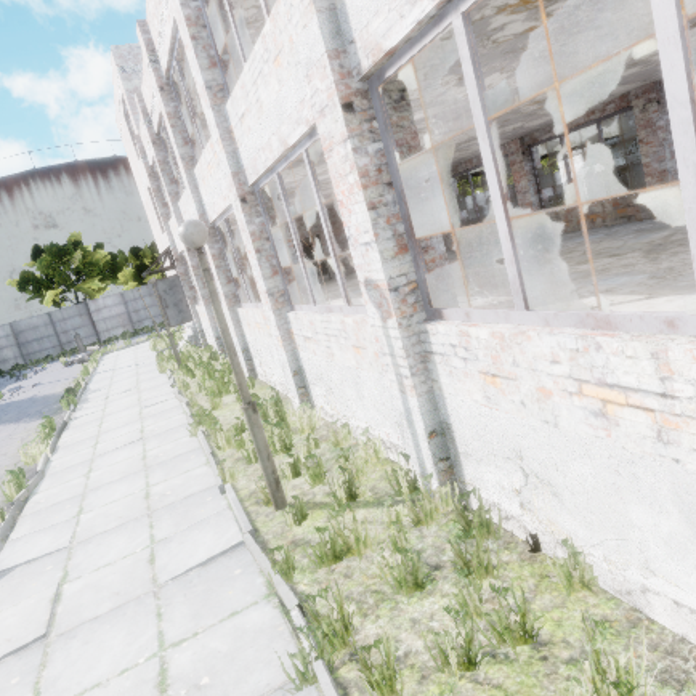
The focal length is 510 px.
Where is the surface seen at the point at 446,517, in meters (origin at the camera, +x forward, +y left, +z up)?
(5.08, -0.95, -1.64)

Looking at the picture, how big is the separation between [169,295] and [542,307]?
1847 centimetres

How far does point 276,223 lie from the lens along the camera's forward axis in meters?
8.78

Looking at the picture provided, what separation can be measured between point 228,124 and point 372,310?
16.7ft

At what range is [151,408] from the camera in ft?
43.9

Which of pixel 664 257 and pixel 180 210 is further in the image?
pixel 180 210

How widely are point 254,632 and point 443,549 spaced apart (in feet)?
5.68

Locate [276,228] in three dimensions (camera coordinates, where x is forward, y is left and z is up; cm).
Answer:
(879, 124, 208)

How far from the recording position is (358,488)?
5795 mm

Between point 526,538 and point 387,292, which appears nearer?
point 526,538

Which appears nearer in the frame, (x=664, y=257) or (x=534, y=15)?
(x=534, y=15)

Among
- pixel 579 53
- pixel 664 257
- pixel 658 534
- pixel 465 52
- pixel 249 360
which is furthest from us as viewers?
pixel 249 360

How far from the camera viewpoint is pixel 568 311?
10.9 feet

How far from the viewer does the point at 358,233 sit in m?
4.88

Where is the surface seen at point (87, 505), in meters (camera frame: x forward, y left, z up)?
(7.89, 4.02, -2.42)

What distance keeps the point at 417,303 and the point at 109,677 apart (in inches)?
159

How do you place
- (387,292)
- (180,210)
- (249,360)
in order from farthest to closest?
(180,210) → (249,360) → (387,292)

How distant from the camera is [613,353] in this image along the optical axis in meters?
2.95

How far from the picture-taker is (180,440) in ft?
32.5

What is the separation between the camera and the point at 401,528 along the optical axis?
4.78 meters

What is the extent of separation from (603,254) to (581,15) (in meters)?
5.62

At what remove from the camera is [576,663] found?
323 centimetres

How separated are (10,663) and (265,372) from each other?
8.04 metres
